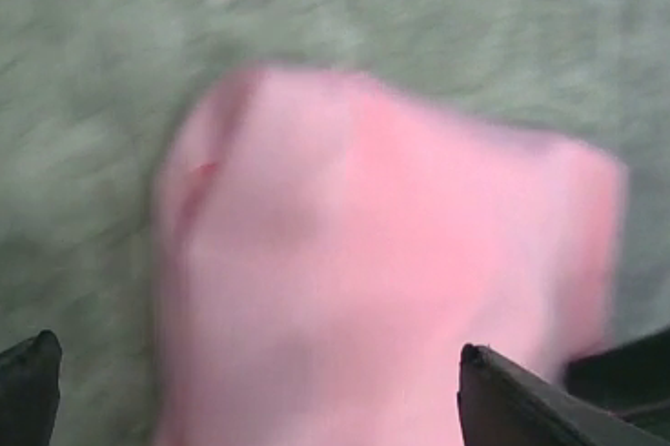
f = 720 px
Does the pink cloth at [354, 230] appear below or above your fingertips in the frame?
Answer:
In the frame, the pink cloth at [354, 230] is above the fingertips.
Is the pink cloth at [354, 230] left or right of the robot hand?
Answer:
That's right.
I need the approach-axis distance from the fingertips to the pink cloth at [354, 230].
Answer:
It's 2.6 inches.
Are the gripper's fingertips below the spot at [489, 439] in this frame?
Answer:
No.
